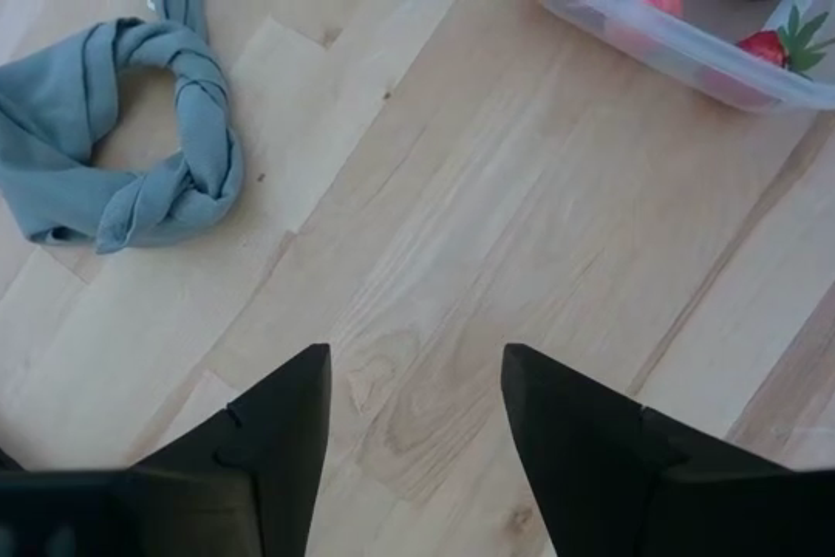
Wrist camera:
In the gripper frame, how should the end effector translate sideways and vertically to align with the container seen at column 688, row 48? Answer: 0.120 m to the right; 0.077 m up
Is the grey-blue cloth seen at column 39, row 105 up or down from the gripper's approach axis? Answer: up
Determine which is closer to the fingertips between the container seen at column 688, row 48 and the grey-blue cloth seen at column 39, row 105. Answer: container
